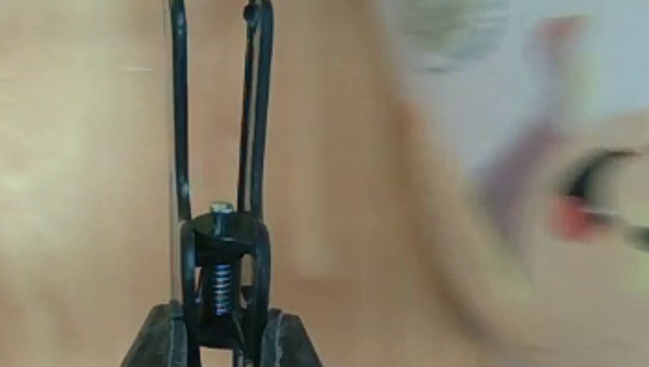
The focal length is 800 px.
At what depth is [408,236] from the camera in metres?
0.360

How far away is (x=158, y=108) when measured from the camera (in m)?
0.334

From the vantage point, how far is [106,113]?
0.330 meters

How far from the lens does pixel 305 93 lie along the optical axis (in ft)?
1.131

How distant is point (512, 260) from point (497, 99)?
0.053 m

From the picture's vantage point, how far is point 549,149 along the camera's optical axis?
252mm

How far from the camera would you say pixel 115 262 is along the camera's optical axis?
1.102 feet

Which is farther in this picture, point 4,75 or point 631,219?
point 4,75

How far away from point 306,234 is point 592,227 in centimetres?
13.7

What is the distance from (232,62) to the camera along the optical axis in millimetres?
338

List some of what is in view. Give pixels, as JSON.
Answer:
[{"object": "black spring clip", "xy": [227, 236]}]

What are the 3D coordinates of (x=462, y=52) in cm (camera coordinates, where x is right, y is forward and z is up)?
(4.4, 26.9, 4.2)

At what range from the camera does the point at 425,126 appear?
0.288 meters

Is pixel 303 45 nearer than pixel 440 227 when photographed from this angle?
No

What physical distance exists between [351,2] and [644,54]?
15.1 centimetres

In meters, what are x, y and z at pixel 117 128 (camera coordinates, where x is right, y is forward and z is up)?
(-0.088, 0.331, 0.023)

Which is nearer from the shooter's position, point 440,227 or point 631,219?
point 631,219

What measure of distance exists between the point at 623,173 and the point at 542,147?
1.01 inches
